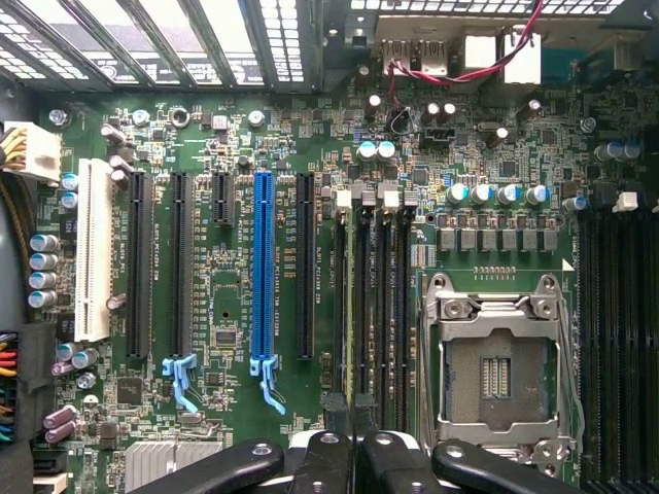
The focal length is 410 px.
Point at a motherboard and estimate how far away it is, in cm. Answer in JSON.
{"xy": [266, 254], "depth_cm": 19.8}
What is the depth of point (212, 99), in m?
0.207
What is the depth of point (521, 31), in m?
0.178
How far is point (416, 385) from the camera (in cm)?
20.2
